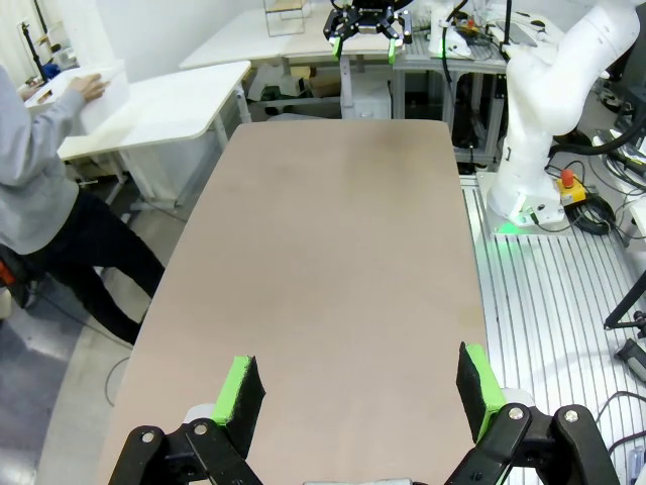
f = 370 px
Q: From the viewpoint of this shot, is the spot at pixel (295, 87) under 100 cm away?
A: no
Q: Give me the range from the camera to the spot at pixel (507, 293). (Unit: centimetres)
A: 73.3 cm
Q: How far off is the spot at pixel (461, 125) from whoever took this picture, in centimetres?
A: 224.0 cm
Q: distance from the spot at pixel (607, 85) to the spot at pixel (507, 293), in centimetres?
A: 406.2 cm
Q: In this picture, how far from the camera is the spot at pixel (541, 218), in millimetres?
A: 818 mm
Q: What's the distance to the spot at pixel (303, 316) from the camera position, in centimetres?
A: 60.0 cm
